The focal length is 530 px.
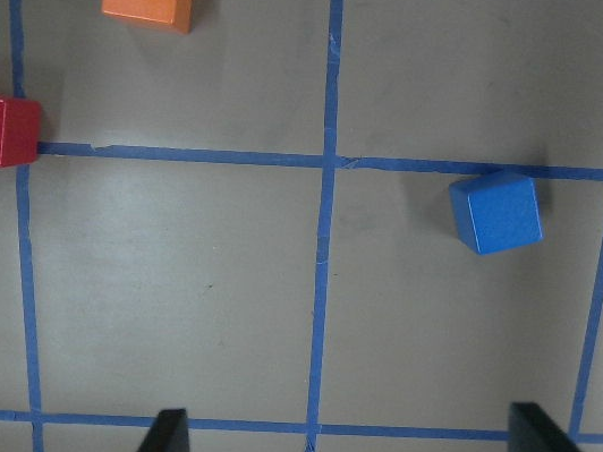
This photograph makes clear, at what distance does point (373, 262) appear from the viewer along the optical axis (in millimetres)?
442

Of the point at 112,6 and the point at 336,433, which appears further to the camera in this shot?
the point at 336,433

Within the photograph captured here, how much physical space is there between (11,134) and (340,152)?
9.60 inches

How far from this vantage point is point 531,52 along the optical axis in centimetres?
40.8

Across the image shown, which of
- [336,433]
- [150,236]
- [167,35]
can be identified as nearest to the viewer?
[167,35]

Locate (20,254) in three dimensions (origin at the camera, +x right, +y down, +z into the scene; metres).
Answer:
(-0.233, 0.024, 0.440)

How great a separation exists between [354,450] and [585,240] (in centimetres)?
27.2

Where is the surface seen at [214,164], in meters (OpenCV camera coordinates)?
(-0.070, -0.049, 0.425)

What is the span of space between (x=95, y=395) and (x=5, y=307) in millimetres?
108

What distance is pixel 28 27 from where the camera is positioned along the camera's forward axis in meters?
0.404

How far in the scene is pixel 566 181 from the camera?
0.428m

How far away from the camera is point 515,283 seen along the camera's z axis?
446 mm

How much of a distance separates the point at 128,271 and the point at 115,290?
0.021 meters

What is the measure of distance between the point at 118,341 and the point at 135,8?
0.884 ft

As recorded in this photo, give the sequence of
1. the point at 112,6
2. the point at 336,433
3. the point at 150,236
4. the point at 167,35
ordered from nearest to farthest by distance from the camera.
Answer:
the point at 112,6
the point at 167,35
the point at 150,236
the point at 336,433

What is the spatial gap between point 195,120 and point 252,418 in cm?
26.4

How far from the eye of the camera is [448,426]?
473 mm

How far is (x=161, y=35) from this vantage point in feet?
1.328

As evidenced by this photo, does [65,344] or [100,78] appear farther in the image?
[65,344]

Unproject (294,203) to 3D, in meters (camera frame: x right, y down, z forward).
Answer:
(-0.006, -0.019, 0.432)

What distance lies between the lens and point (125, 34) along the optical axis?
0.405 meters

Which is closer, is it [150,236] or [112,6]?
[112,6]

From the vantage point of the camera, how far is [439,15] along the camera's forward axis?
0.403 metres
